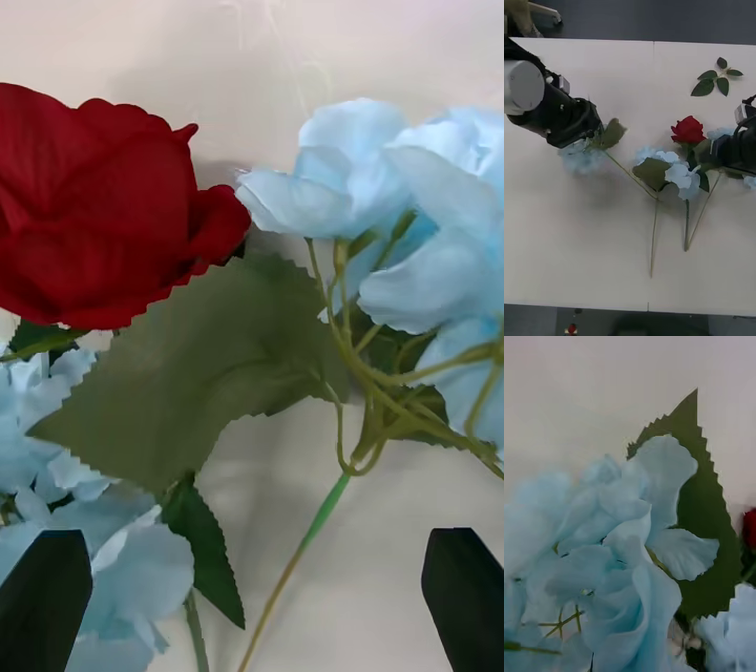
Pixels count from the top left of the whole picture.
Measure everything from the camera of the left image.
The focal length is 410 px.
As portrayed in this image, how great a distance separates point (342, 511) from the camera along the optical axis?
0.180m

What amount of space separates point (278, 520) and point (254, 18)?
0.204 meters

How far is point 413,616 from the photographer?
18.1cm

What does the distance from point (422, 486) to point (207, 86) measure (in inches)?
7.06

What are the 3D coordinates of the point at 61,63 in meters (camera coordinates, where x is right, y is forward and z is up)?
(-0.078, 0.172, 0.116)

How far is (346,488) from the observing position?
0.177 m

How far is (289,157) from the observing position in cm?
15.5

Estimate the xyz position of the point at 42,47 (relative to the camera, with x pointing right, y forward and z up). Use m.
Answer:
(-0.086, 0.173, 0.123)

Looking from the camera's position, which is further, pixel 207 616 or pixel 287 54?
pixel 207 616

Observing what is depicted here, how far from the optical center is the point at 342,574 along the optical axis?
187 mm

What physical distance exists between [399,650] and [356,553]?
0.172 feet

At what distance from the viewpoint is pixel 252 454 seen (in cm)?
18.6

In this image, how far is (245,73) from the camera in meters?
0.152

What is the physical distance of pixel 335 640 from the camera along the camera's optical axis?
197 millimetres

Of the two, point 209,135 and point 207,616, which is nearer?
point 209,135

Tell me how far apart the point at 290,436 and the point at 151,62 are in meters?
0.162
